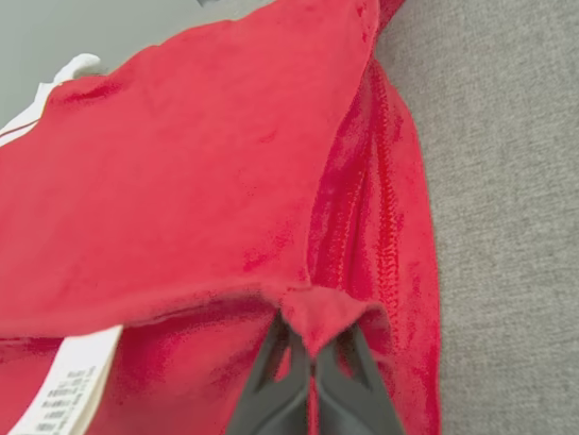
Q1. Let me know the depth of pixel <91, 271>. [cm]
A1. roughly 24.0 cm

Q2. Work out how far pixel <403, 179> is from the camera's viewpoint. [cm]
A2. roughly 17.6 cm

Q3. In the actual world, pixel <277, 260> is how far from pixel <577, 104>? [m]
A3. roughly 0.105 m

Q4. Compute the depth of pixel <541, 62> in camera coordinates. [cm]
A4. roughly 18.0 cm

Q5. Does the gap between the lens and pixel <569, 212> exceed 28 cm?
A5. no

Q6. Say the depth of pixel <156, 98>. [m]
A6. roughly 0.300 m

